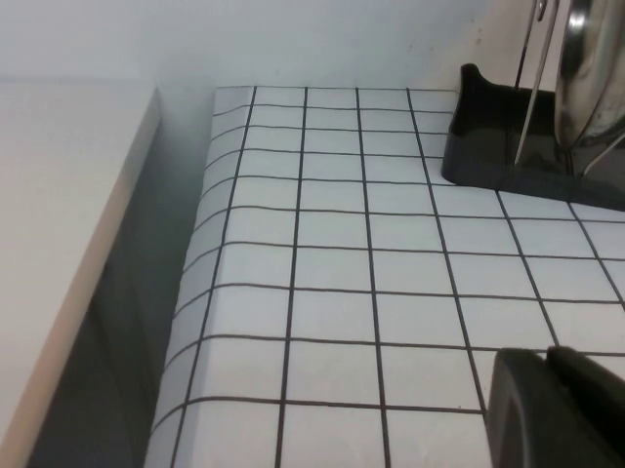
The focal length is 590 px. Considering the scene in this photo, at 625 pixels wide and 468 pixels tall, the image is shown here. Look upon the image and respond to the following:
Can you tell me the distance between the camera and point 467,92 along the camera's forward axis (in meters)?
0.539

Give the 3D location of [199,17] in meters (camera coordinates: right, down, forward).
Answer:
(-0.101, -0.208, 0.548)

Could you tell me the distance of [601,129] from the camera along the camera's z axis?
1.432ft

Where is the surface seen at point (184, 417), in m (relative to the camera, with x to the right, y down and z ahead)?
(-0.063, 0.089, 0.299)

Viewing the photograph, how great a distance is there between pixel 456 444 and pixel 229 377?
0.397ft

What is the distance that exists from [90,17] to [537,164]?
0.420 m

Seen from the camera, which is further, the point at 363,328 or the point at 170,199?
the point at 170,199

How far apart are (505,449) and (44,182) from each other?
414mm

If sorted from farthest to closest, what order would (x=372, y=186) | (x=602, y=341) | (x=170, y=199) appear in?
1. (x=170, y=199)
2. (x=372, y=186)
3. (x=602, y=341)

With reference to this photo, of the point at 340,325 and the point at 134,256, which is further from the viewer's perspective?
the point at 134,256

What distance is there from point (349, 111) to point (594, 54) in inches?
8.66

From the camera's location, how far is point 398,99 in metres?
0.577

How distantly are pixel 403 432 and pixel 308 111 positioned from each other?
34.1cm

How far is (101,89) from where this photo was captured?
56.8 cm

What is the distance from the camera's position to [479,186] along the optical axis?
46.1 cm

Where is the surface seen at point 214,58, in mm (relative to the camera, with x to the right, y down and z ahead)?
(-92, -178, 574)

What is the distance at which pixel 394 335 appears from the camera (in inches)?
13.49

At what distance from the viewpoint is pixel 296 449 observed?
28.6cm

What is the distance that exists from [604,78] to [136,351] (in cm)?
59.2

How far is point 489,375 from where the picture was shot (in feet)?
1.061

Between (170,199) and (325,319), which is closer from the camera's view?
(325,319)

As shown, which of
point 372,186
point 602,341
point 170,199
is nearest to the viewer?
point 602,341

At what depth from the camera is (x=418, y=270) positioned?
38.7 cm
